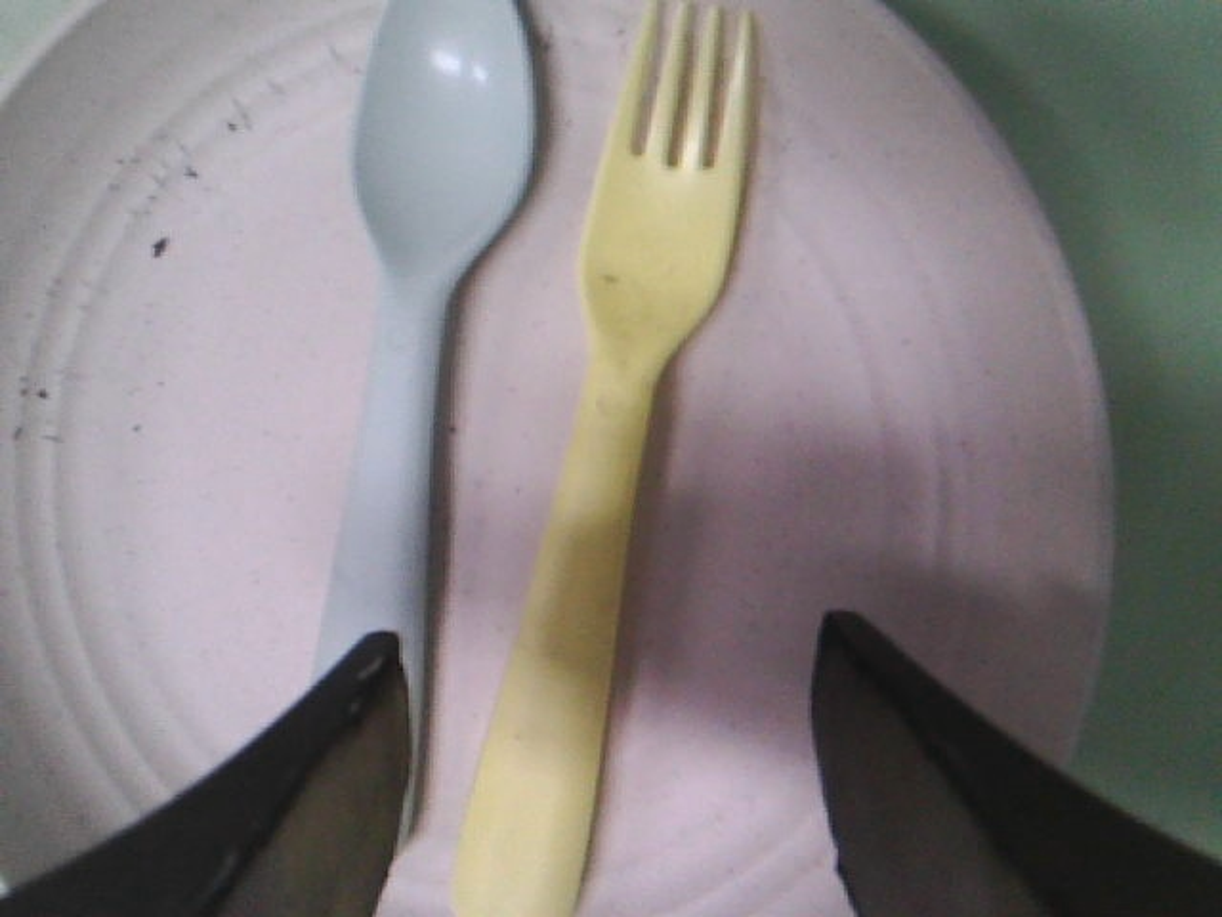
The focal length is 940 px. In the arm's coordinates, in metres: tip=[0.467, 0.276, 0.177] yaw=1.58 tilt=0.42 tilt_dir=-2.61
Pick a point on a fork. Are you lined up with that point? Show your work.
Fork: at (611, 480)
Spot straight below the gripper: (684, 626)
Error right in the picture ≈ -0.011 m
Error up in the picture ≈ 0.025 m
Picture right, in the arm's axes = (cos(yaw), sin(yaw)) = (cos(1.58), sin(1.58)) = (-0.009, 1.000)
Picture up, in the arm's axes = (-sin(yaw), cos(yaw)) = (-1.000, -0.009)
Move = error right × picture right + error up × picture up = -0.011 × (-0.009, 1.000) + 0.025 × (-1.000, -0.009) = (-0.025, -0.011) m
Target = tip + move = (0.467, 0.276) + (-0.025, -0.011) = (0.442, 0.265) m
Length of the move = √((-0.025)² + (-0.011)²) = 0.027 m
Lined up (within 0.02 m)? 0.027 ≥ 0.02, so no
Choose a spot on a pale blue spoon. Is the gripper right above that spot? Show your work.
Pale blue spoon: at (424, 289)
Spot straight below the gripper: (684, 626)
Error right in the picture ≈ -0.040 m
Error up in the picture ≈ 0.057 m
Picture right, in the arm's axes = (cos(yaw), sin(yaw)) = (cos(1.58), sin(1.58)) = (-0.009, 1.000)
Picture up, in the arm's axes = (-sin(yaw), cos(yaw)) = (-1.000, -0.009)
Move = error right × picture right + error up × picture up = -0.040 × (-0.009, 1.000) + 0.057 × (-1.000, -0.009) = (-0.057, -0.041) m
Target = tip + move = (0.467, 0.276) + (-0.057, -0.041) = (0.410, 0.235) m
Length of the move = √((-0.057)² + (-0.041)²) = 0.070 m
Lined up (within 0.02 m)? 0.070 ≥ 0.02, so no
